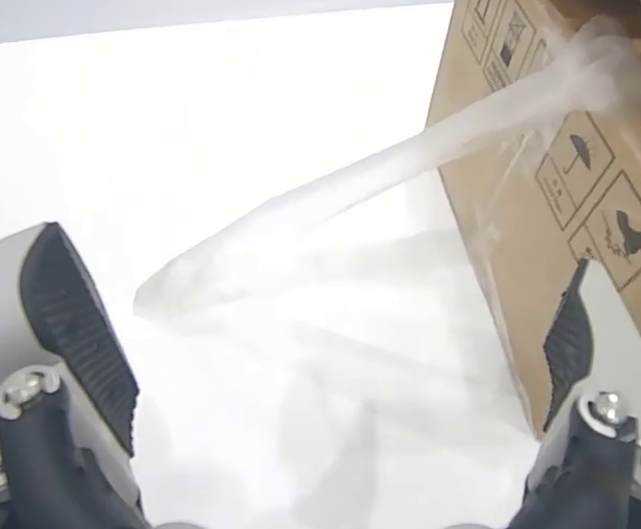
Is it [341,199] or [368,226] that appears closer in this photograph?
[341,199]

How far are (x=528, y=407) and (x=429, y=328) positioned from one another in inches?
2.70

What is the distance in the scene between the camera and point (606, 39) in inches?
7.29

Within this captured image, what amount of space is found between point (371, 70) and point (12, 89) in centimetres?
31.3

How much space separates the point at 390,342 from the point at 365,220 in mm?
91

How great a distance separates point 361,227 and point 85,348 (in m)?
0.26

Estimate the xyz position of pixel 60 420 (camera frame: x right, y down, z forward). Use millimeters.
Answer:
(-43, 26, 83)

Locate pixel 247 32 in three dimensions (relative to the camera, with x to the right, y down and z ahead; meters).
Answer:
(-0.068, -0.219, 0.462)

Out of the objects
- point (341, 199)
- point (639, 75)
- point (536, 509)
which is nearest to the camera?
point (536, 509)

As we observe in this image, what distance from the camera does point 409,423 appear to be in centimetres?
27.9

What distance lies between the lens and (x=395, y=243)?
340mm

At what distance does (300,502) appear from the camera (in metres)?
0.26

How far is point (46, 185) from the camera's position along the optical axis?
36.6 cm

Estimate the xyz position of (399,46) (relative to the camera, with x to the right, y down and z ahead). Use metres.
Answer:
(0.073, -0.199, 0.451)

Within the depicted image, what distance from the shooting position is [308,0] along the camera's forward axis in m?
1.61

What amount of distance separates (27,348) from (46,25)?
5.979ft

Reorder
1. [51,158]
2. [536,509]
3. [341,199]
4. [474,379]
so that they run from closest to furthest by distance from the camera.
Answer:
[536,509] → [341,199] → [474,379] → [51,158]

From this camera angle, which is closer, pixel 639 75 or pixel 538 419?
pixel 639 75

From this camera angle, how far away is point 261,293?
1.053 feet

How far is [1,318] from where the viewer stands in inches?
3.42

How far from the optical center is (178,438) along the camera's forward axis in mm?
275

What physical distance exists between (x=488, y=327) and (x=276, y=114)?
23.4 cm

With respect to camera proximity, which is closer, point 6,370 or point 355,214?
point 6,370
